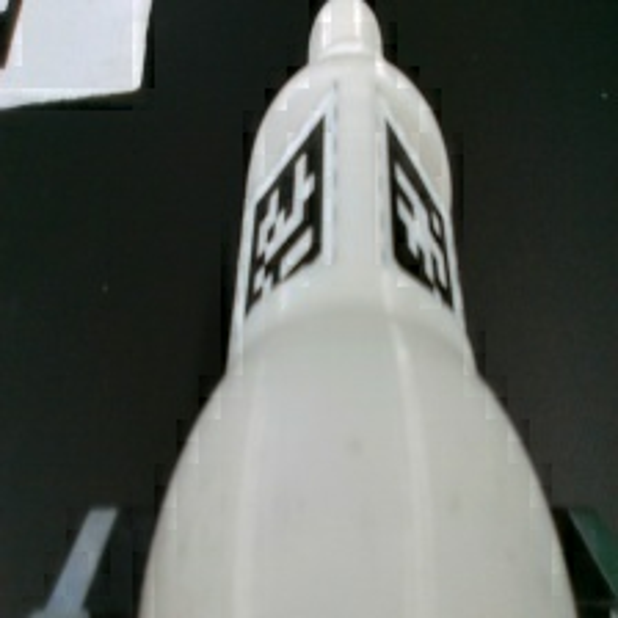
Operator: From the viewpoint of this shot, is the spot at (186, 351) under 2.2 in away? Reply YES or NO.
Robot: NO.
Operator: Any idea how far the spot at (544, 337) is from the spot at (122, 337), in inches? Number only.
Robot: 4.5
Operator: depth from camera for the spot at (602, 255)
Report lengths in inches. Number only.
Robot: 4.8
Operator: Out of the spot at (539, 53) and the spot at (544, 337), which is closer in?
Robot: spot at (544, 337)
